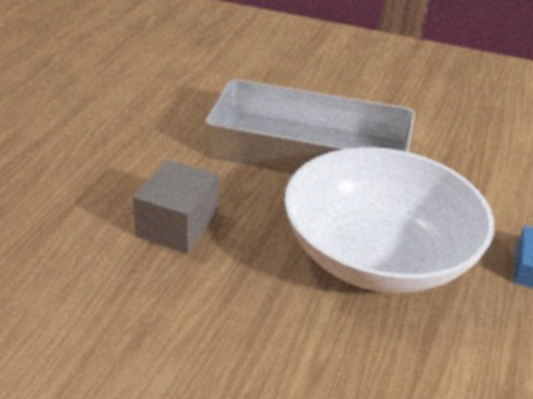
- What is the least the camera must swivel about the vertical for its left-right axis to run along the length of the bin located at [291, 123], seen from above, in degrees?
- 14°
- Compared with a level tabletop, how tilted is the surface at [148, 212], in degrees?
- 90°
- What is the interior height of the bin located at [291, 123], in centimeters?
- 3.3 cm
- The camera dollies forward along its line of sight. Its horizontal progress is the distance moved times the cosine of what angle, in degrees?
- 38°
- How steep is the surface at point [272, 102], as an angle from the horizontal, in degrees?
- 90°
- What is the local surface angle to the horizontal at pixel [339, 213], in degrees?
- 33°
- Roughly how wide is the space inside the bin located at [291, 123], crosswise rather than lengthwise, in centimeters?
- 7.9 cm
